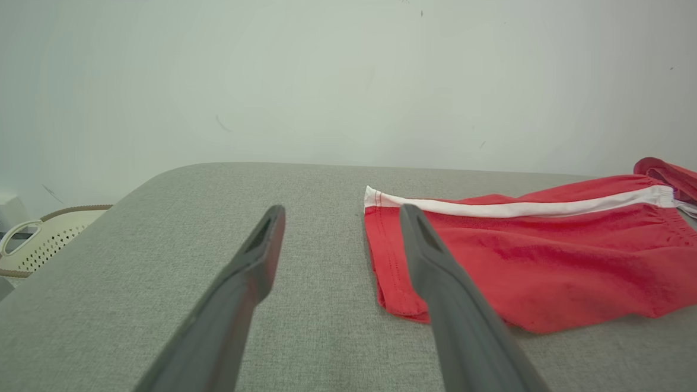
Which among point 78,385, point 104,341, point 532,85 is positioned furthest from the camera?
point 532,85

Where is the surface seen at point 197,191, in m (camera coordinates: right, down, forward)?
(-0.195, -0.006, 0.363)

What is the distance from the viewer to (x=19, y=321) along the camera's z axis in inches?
7.94

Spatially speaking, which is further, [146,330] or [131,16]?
[131,16]

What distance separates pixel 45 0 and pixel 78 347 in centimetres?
64.6

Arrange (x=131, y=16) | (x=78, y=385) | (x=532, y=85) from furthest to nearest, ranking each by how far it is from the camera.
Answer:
(x=532, y=85) > (x=131, y=16) > (x=78, y=385)

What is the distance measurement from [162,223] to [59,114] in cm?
51.5

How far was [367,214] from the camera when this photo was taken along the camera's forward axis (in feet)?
0.967

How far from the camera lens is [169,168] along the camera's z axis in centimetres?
61.3

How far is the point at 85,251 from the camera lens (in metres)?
0.271

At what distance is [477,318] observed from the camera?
6.3cm

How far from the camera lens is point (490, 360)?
0.056 meters

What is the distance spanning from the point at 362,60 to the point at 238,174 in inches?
12.27

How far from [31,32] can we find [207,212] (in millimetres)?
576

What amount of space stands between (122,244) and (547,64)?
72.7cm

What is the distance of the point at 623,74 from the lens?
55.7 centimetres

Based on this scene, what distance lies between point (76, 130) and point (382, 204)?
68.6 centimetres

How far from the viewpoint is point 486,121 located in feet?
1.943

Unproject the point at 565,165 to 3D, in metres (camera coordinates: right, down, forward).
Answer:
(0.478, -0.067, 0.645)

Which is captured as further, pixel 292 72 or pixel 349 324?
pixel 292 72

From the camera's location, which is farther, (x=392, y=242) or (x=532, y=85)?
(x=532, y=85)

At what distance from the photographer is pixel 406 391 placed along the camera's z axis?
173mm

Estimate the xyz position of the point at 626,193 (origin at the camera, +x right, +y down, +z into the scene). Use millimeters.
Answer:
(268, -3, 278)
